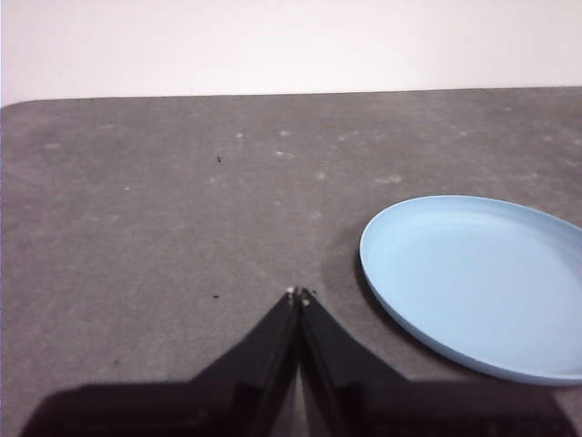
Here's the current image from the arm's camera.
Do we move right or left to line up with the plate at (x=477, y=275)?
right

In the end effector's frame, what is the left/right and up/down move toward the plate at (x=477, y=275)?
right by 0.14 metres; down by 0.08 metres

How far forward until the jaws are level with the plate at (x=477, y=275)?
0.18 metres

